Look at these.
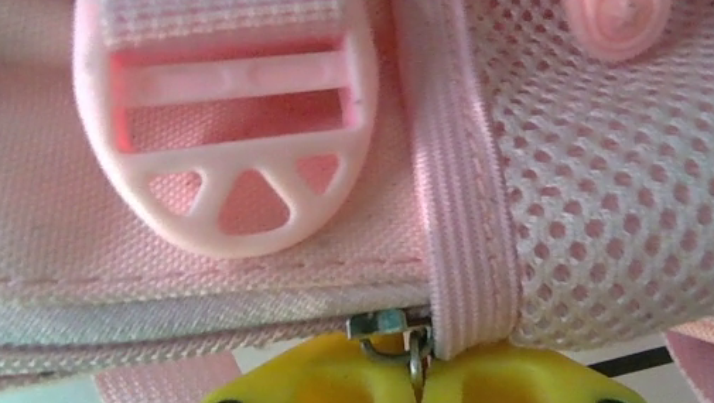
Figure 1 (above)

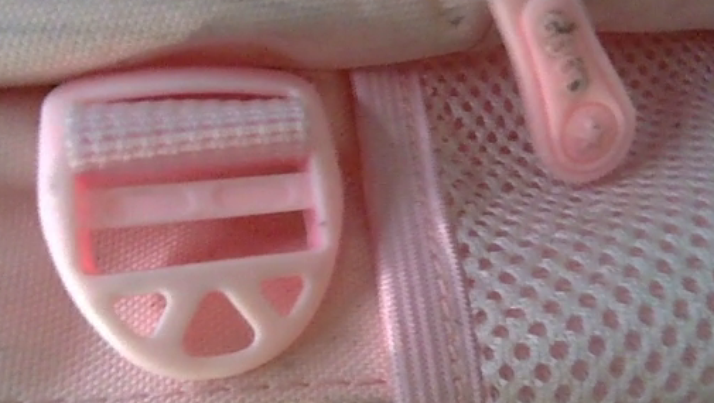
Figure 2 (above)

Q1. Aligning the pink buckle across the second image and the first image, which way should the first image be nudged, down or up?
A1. down

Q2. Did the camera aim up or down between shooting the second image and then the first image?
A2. down

